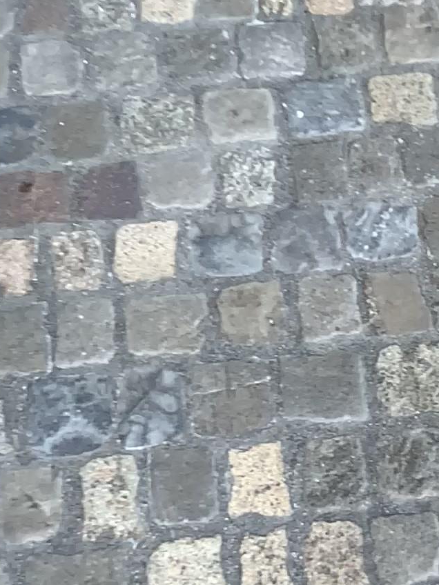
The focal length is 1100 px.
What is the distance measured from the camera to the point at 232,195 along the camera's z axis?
1492 millimetres

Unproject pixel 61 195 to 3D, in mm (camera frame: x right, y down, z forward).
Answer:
(-212, -132, 1506)

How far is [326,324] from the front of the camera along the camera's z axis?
4.58ft

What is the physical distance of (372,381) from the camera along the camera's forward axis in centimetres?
136

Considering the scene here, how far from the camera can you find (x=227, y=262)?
1445 mm

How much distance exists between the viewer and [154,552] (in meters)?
1.28

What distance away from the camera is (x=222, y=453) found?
1327 millimetres

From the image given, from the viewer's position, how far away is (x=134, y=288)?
144cm

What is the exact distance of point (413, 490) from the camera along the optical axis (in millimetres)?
1293

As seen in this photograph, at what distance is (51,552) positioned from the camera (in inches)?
50.9
